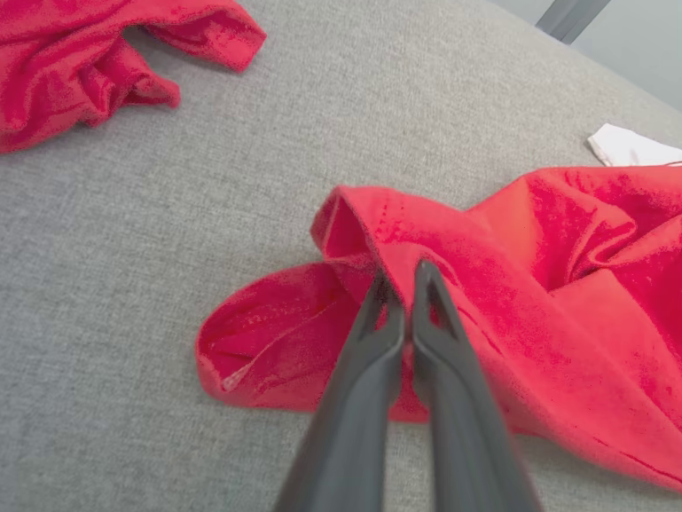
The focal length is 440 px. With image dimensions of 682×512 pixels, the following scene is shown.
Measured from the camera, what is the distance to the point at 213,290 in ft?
0.56

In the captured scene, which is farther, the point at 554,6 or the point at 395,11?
the point at 554,6

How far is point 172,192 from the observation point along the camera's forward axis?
7.07 inches

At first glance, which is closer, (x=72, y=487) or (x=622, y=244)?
(x=72, y=487)

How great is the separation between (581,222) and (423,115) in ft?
0.34

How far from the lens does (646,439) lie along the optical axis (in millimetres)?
155

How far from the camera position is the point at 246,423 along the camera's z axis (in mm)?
157

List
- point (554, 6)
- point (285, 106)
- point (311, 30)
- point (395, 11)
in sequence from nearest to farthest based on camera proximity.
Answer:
point (285, 106) → point (311, 30) → point (395, 11) → point (554, 6)

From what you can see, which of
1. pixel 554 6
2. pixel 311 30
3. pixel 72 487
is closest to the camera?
pixel 72 487

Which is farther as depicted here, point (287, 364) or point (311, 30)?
point (311, 30)

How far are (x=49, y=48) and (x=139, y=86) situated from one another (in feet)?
0.10

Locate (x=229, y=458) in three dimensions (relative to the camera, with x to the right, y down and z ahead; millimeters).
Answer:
(-37, 69, 152)

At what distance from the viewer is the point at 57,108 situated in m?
0.16

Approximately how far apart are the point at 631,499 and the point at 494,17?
1.154 ft

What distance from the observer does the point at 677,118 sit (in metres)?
0.38

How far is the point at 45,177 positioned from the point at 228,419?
11.0cm

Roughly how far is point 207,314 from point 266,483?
63 mm

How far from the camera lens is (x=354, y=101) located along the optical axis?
0.23 metres

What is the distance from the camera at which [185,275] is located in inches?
6.65

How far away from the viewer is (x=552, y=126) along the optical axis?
0.28 metres

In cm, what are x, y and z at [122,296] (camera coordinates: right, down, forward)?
(-7.5, 1.4, 16.0)

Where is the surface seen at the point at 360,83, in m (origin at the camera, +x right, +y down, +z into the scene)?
(0.011, -0.095, 0.238)

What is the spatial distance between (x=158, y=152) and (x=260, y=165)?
4.0cm
